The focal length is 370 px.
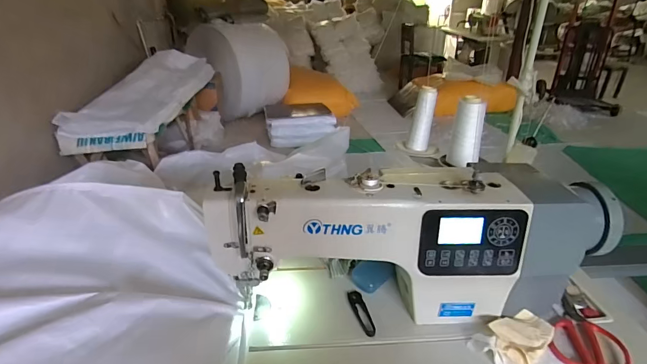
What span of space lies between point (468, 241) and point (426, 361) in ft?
0.602

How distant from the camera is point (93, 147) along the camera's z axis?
6.928 ft

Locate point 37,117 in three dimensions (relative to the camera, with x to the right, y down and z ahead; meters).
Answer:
(-1.482, -0.334, 1.940)

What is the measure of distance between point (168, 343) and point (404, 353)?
0.338m

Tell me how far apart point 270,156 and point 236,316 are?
1884mm

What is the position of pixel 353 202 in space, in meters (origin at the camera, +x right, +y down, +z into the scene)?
(0.041, 0.029, 0.524)

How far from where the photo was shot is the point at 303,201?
0.511 m

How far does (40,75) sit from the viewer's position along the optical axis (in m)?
1.929

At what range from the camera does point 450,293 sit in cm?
59.4

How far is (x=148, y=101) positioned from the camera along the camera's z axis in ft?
7.628

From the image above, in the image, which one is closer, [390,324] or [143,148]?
[390,324]

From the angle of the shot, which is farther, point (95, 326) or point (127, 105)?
point (127, 105)

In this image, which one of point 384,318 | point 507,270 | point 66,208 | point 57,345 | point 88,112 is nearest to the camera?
point 57,345

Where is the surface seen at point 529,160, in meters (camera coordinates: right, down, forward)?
(0.466, -0.049, 0.845)

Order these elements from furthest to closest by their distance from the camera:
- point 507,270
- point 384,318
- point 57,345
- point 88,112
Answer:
point 88,112, point 384,318, point 507,270, point 57,345

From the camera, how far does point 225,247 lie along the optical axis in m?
0.533

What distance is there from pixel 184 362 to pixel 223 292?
149mm

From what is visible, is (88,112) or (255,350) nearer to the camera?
(255,350)

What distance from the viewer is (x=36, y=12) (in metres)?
1.859

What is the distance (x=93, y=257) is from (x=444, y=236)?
616 millimetres

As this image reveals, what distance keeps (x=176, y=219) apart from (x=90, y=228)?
0.553 ft

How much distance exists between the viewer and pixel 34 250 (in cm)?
68.2

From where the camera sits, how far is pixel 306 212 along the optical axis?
516 mm
